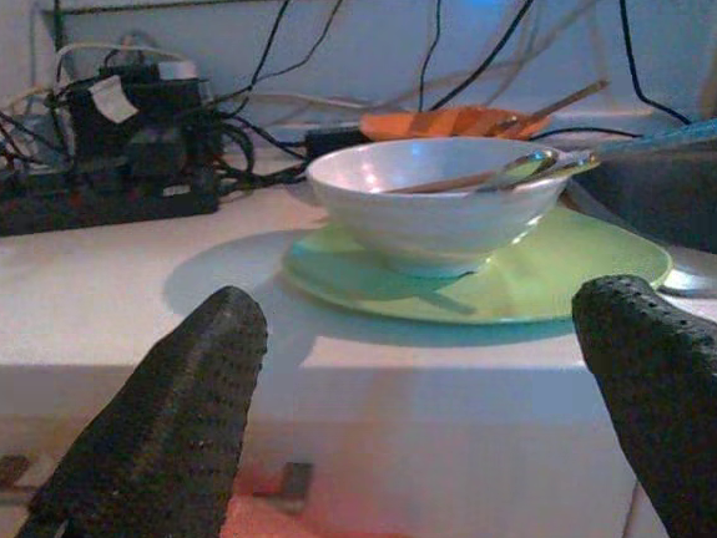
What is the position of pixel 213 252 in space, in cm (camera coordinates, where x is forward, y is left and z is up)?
(39.9, 11.3, 1.3)

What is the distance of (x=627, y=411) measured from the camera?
0.08 metres

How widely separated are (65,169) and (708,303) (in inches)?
20.99

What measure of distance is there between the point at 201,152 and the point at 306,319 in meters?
0.42

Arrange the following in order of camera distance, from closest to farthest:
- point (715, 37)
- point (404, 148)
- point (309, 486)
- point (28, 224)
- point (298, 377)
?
1. point (298, 377)
2. point (309, 486)
3. point (404, 148)
4. point (28, 224)
5. point (715, 37)

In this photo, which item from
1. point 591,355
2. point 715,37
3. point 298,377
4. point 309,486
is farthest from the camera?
point 715,37

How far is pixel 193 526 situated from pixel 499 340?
0.21 meters

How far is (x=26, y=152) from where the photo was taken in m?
0.66

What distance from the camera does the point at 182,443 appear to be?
0.216ft

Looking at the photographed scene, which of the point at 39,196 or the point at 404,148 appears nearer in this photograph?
the point at 404,148

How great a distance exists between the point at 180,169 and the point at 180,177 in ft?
0.05

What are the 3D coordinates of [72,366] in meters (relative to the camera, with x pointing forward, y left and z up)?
(0.269, 0.150, -0.051)

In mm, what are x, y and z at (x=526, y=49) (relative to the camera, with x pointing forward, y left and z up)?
(641, -217, 283)

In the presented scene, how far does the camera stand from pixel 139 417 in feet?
0.21

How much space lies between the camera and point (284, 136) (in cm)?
71.3

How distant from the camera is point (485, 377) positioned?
9.56 inches

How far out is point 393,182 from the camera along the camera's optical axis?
369mm

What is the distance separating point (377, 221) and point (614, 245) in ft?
0.56

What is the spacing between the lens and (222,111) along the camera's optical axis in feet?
2.36

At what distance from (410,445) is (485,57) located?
542 millimetres

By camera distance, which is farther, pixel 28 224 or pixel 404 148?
pixel 28 224

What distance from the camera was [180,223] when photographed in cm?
47.4

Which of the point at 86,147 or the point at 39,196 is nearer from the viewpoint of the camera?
the point at 39,196
